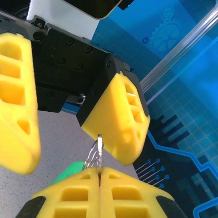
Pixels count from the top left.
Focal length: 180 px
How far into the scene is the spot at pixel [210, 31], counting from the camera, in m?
0.766 metres or so.
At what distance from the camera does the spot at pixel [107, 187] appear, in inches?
The depth is 2.7 inches.
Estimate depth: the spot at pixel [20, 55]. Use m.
I'd estimate 0.083 metres.
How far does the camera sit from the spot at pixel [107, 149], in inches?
The spot at pixel [107, 149] sits about 5.1 inches away.
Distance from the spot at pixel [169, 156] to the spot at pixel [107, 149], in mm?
My estimate is 681 millimetres.
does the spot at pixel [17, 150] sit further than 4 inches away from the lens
Nope.
